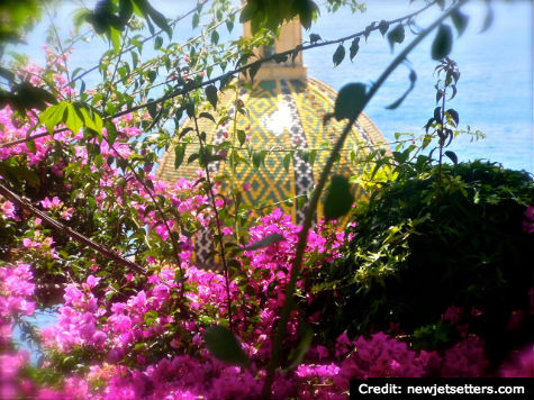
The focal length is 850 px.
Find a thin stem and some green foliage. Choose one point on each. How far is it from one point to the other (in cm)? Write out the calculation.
Thin stem: at (217, 221), depth ≈ 173.5 cm
Green foliage: at (337, 198), depth ≈ 106.8 cm
Gap across the image ≈ 19.5 cm
Depth gap = 173.5 - 106.8 = 66.7 cm
Straight-line distance = sqrt(gap across the image^2 + depth gap^2) = sqrt(19.5^2 + 66.7^2) = 69.5 cm
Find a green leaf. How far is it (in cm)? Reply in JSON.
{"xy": [301, 346], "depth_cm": 109.7}
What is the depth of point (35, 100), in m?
1.392
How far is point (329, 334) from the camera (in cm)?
200.4
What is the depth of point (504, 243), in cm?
175.0
